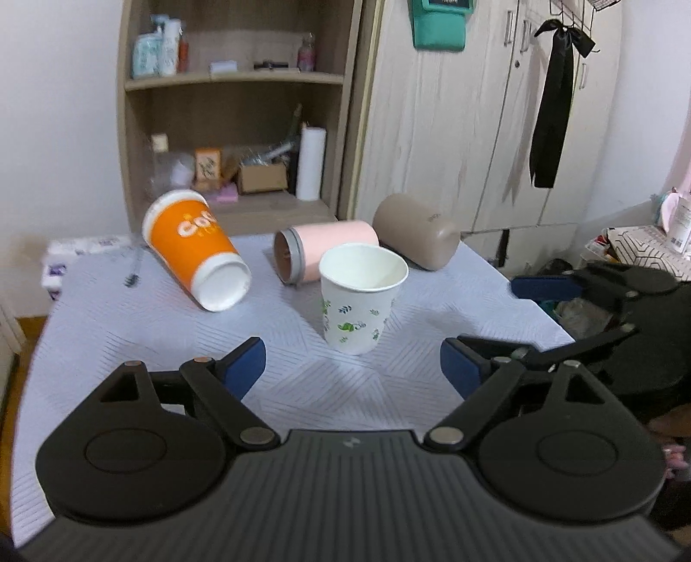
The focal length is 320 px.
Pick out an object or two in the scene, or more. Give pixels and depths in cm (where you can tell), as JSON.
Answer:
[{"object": "tan tumbler", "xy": [417, 231], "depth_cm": 40.0}, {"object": "pink tumbler", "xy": [324, 255]}, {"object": "pale patterned cloth", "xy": [130, 337], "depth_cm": 24.9}, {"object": "orange paper cup", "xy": [194, 249], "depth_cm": 28.6}]

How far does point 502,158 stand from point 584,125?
52.3 cm

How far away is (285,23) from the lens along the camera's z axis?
696mm

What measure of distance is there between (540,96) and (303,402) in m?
0.99

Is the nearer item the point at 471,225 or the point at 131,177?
the point at 131,177

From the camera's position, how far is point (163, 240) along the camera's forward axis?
0.994 ft

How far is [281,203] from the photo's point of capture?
77.1 cm

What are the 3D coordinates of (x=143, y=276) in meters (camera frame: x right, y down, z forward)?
(-0.244, 0.010, 0.325)

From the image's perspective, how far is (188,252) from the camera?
0.936 ft

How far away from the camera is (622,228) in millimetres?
549

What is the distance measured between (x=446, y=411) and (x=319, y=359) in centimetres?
11.9

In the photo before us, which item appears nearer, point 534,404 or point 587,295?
point 534,404

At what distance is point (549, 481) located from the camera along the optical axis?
1.59 inches

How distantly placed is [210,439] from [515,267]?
4.156ft

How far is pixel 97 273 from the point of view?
31.2 cm

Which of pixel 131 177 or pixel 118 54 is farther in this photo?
pixel 131 177

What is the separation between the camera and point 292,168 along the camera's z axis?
31.42 inches

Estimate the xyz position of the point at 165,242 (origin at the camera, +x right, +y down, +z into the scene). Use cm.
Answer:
(-19.5, -2.7, 30.1)
